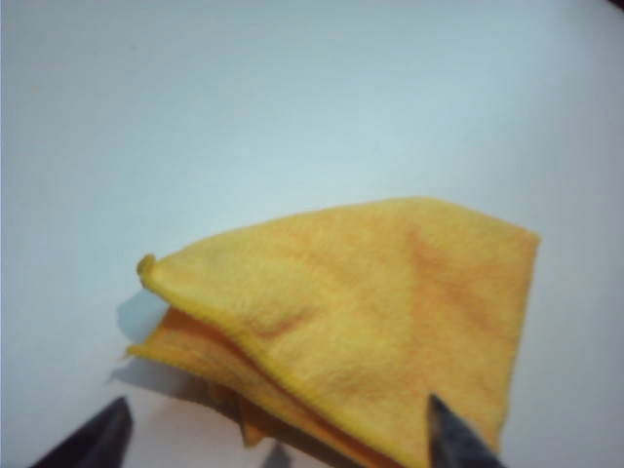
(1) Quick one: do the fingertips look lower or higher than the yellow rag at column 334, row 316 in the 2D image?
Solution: lower
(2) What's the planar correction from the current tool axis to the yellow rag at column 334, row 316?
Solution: 1.4 cm to the right; 3.1 cm down
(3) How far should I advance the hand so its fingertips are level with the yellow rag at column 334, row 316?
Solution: approx. 7.0 cm
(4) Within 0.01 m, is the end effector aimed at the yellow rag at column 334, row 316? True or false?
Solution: false
